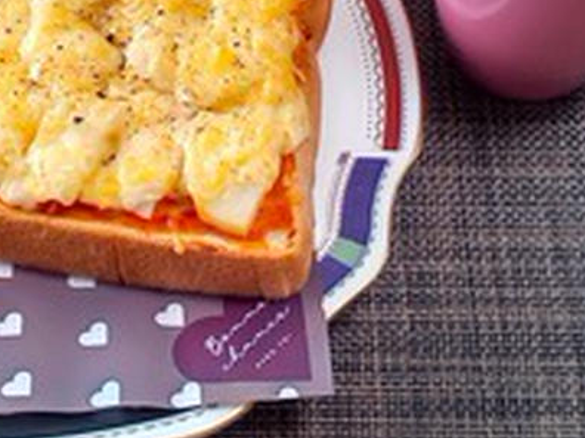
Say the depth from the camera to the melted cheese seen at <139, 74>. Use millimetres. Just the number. 601
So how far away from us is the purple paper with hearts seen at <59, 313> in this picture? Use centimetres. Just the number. 59.1
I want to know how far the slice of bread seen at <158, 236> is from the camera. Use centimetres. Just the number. 58.4
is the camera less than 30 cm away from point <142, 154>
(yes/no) No
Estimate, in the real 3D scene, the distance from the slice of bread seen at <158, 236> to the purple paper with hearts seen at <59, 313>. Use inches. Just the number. 1.6
